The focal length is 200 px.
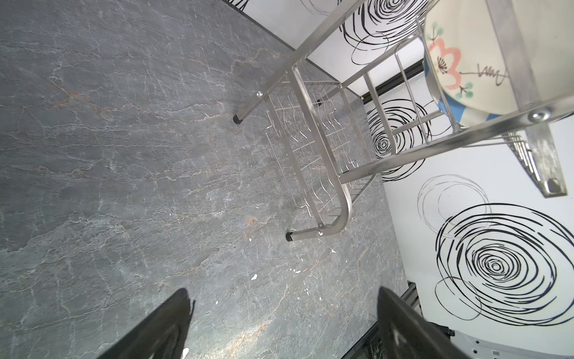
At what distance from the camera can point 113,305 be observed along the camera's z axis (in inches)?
8.00

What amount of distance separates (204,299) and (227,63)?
37.9 centimetres

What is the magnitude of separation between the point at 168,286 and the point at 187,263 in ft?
0.100

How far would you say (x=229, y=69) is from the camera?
388mm

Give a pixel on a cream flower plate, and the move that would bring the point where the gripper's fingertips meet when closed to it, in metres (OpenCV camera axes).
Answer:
(465, 56), offset (0.212, -0.189, 0.141)

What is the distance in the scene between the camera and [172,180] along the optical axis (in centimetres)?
26.9

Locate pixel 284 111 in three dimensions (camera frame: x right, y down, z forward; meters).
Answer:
(-0.001, -0.156, 0.474)

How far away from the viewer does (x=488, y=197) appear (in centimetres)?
61.9

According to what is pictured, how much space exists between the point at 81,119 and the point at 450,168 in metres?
0.918

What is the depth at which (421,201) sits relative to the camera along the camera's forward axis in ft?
2.435

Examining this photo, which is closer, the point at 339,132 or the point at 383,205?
the point at 339,132

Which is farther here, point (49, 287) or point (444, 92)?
point (444, 92)

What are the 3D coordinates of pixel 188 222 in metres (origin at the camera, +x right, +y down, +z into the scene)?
(-0.130, 0.050, 0.271)

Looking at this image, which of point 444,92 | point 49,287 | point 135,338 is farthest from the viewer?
point 444,92

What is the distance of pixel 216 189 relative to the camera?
12.18 inches

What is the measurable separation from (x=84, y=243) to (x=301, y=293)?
318 mm

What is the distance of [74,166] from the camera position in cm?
20.8

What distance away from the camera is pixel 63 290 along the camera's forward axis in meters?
0.184
